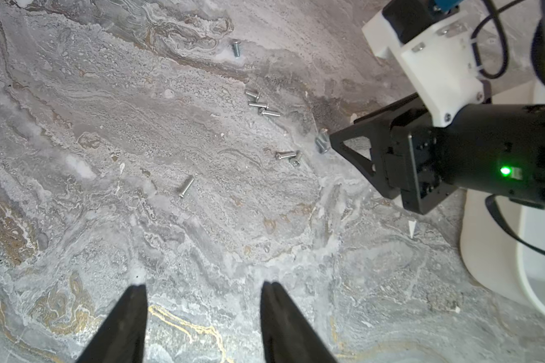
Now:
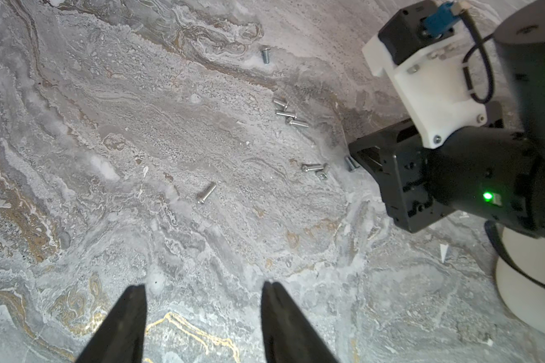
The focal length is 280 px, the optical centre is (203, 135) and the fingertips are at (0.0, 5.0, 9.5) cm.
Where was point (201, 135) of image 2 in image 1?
[176, 129]
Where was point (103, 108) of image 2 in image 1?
[77, 107]
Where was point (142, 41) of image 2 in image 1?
[114, 39]
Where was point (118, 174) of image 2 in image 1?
[94, 172]
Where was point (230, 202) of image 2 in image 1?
[207, 193]
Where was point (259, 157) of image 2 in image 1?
[234, 147]
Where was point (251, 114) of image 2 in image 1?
[224, 106]
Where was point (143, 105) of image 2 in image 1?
[117, 102]
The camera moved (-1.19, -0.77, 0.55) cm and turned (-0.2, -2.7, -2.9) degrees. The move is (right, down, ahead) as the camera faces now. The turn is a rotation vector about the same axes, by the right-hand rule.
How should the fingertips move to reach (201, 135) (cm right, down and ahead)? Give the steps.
Match in image 1: (176, 129)
Lens distortion: small, but non-square pixels can throw off triangulation
Depth ≈ 28.9 cm
Right of the camera = (x − centre x) × depth ÷ focal length = (201 − 203) × 28.9 ÷ 280 = -0.2 cm
Down from the camera = (y − centre y) × depth ÷ focal length = (135 − 135) × 28.9 ÷ 280 = 0.0 cm
From the fingertips = (right, down, depth) − fingertips = (-0.2, 0.0, 28.9) − (0.0, 5.0, 9.5) = (-0.2, -5.0, 19.4) cm
Between the fingers? no
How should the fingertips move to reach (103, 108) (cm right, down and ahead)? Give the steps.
Match in image 1: (77, 107)
Lens distortion: small
Corrected for the turn = (77, 107) rotated by (0.2, 2.7, 2.9) degrees = (94, 101)
Disparity in x = 94 − 103 = -9 px, too small to triangulate
Depth ≈ 28.3 cm
Right of the camera ≈ -10.1 cm
Down from the camera ≈ -2.5 cm
From the fingertips = (right, down, depth) − fingertips = (-10.1, -2.5, 28.3) − (0.0, 5.0, 9.5) = (-10.1, -7.5, 18.8) cm
Between the fingers? no
